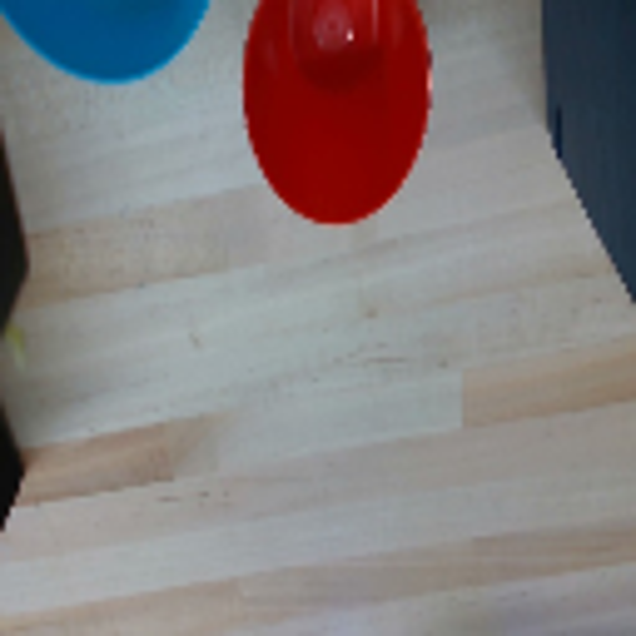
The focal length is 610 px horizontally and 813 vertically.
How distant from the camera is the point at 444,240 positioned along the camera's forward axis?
1.137 feet

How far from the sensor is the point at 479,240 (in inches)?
13.63

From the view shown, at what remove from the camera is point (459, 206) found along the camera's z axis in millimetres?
339

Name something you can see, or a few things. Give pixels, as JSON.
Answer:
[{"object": "cup", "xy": [335, 106]}, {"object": "bowl", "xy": [101, 32]}]

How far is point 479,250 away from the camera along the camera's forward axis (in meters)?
0.35

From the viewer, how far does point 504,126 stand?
0.32 meters

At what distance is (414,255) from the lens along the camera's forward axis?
1.149 feet
